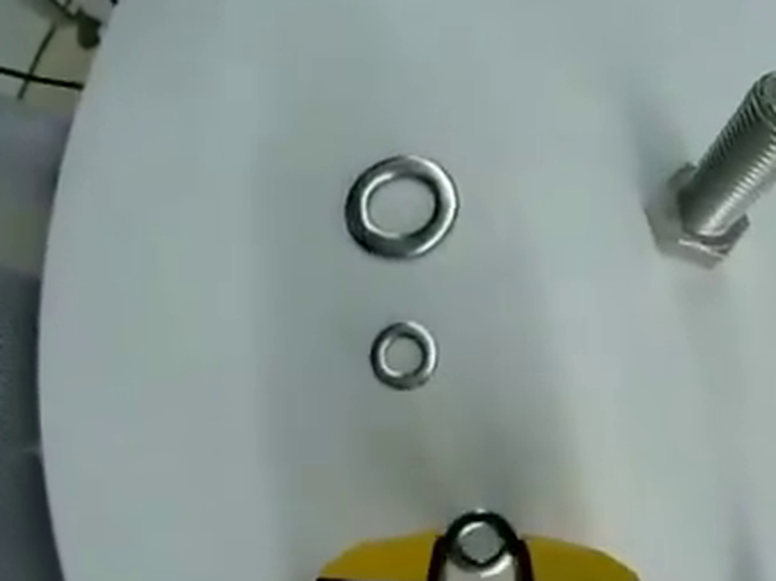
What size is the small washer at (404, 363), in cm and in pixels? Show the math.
Real span ≈ 1.9 cm
Endpoints: (404, 323), (404, 390)
Span in pixels = 390 − 323 = 67 px
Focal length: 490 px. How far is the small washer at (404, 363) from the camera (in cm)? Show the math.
Depth = focal length × real span / span in pixels = 490 × 1.9 / 67 = 13.9 cm
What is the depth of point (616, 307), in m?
0.137
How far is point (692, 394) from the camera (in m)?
0.130
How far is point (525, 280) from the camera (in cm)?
14.0
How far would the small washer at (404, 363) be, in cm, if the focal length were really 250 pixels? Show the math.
Depth = focal length × real span / span in pixels = 250 × 1.9 / 67 = 7.1 cm
